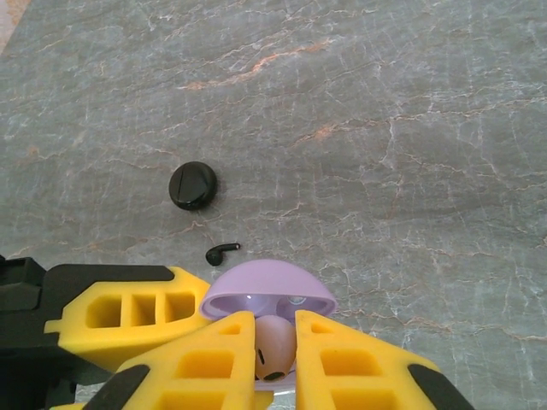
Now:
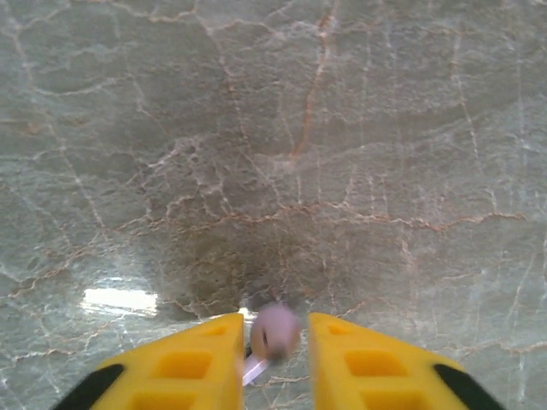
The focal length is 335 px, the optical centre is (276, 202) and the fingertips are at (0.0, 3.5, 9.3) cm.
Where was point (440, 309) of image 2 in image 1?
[458, 297]
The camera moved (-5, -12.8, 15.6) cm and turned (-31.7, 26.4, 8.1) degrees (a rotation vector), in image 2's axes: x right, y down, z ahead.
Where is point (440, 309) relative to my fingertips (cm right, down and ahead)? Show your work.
Same point in image 1: (458, 297)
Lens distortion: small
With the camera's turn undone = (458, 297) rotated by (31.7, -26.4, -8.1) degrees = (284, 90)
Disparity in y = 90 - 309 = -219 px
Pixels from centre = 90 - 202 = -112 px
Depth = (focal length * move down - pixels from centre * move ahead) / disparity = (335 * (-12.8) - (-112) * 15.6) / (-219) = (-4288 - (-1747.2)) / (-219) = -2540.8 / (-219) = 11.6 cm
Right of the camera = (x - centre x) * depth / focal length = (440 - 276) * 11.6 / 335 = 5.7 cm
Down from the camera = (y - centre y) * depth / focal length = (309 - 202) * 11.6 / 335 = 3.7 cm
Offset = (right, down, depth) - fingertips = (5.7, 3.7, 11.6) - (0.0, 3.5, 9.3) = (5.7, 0.2, 2.3) cm
Between the fingers? no
